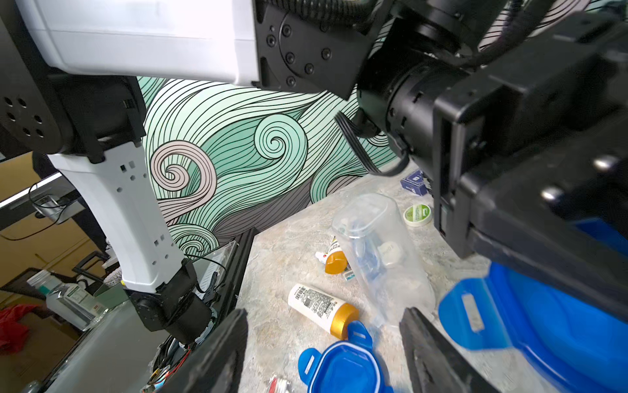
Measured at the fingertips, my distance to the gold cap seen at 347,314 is 209 mm.
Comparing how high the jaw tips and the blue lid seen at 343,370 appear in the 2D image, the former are higher.
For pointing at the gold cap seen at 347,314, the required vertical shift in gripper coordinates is down.
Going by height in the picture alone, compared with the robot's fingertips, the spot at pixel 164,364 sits lower.
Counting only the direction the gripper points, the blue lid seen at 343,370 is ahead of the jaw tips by 76 mm.
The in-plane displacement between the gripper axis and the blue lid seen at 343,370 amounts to 25 mm to the right and 187 mm down.
